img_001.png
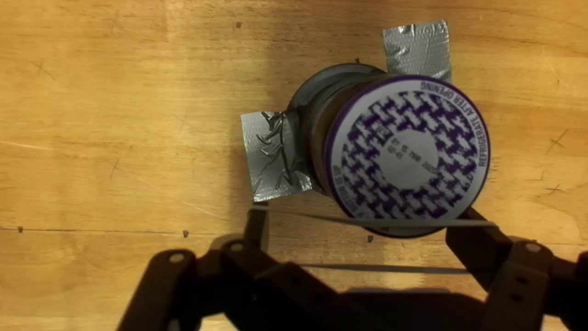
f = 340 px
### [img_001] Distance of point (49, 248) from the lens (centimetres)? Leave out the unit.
27.5

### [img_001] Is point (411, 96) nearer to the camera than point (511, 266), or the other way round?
point (511, 266)

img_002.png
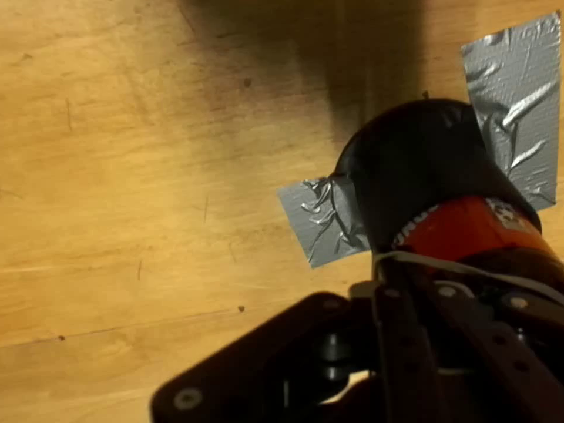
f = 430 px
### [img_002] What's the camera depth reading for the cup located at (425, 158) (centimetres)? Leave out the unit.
20.1

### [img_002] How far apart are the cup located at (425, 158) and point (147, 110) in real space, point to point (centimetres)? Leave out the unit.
14.0

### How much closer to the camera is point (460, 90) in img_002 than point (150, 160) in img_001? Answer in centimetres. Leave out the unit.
4.3

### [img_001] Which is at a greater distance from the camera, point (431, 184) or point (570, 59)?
point (570, 59)

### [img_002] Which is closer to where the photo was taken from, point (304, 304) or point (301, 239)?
point (304, 304)

